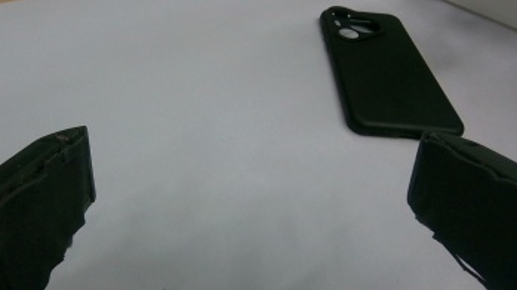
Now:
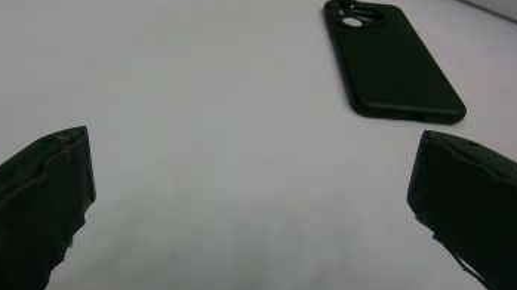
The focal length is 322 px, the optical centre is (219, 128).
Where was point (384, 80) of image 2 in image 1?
[380, 96]
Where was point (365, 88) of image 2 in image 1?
[361, 105]
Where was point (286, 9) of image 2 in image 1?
[282, 19]
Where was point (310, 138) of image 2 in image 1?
[305, 159]
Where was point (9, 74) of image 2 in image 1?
[1, 93]
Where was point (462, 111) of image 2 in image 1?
[460, 129]
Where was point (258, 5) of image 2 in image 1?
[254, 15]
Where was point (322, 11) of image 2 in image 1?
[318, 20]
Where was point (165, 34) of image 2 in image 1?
[159, 48]
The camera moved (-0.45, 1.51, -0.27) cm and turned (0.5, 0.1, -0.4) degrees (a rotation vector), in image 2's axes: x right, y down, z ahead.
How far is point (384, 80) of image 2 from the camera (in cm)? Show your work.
In image 1: (380, 96)
Lens distortion: small
With the camera's turn undone = (380, 96) rotated by (-0.5, -0.1, 0.4) degrees = (379, 100)
Parallax in y = 100 - 80 = 20 px
Pixels from centre = 100 - 128 = -28 px
Depth = (focal length * move down - pixels from centre * move ahead) / parallax = (322 * 1.51 - (-28) * (-0.27)) / 20 = (486.22 - 7.56) / 20 = 478.66 / 20 = 23.9 cm
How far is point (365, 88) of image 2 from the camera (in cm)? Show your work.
In image 1: (361, 105)
Lens distortion: small
With the camera's turn undone = (361, 105) rotated by (-0.5, -0.1, 0.4) degrees = (360, 109)
Parallax in y = 109 - 88 = 21 px
Pixels from centre = 109 - 128 = -19 px
Depth = (focal length * move down - pixels from centre * move ahead) / parallax = (322 * 1.51 - (-19) * (-0.27)) / 21 = (486.22 - 5.13) / 21 = 481.09 / 21 = 22.9 cm
